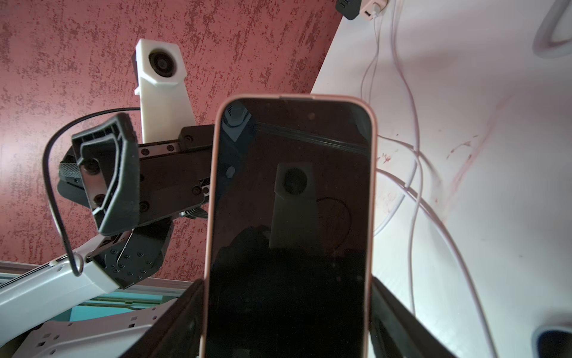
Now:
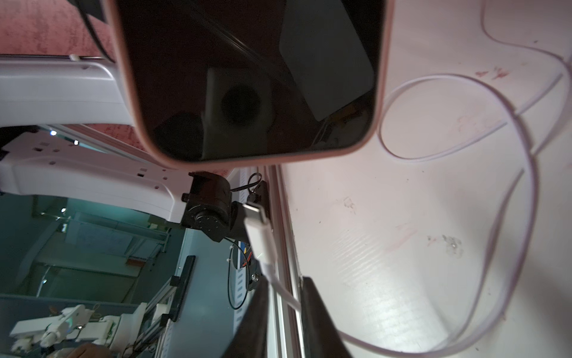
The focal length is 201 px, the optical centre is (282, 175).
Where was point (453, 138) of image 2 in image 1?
[375, 212]
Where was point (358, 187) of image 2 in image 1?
hidden
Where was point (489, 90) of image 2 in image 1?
[384, 171]
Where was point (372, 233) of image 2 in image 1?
hidden
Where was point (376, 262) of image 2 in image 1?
hidden
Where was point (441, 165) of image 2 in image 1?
[374, 236]
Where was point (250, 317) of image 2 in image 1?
on the gripper
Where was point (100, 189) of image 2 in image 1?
[97, 344]
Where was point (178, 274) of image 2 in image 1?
out of view
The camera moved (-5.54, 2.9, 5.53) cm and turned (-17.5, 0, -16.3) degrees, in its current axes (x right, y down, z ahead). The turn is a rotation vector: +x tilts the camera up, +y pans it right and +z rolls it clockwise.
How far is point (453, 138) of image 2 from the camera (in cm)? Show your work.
Match in image 1: (375, 212)
Lens distortion: small
Corrected for the turn = (375, 212) rotated by (17.5, 0, 16.3) degrees = (367, 175)
Parallax in x = 367 - 453 = -86 px
Pixels from centre = 367 - 282 = 85 px
Depth = (focal length * move right - pixels from centre * move ahead) / parallax = (201 * (-5.54) - 85 * 5.53) / (-86) = (-1113.54 - 470.05) / (-86) = -1583.59 / (-86) = 18.4 cm
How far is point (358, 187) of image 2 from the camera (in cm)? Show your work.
Match in image 1: hidden, so can't triangulate
Depth ~ 24.8 cm
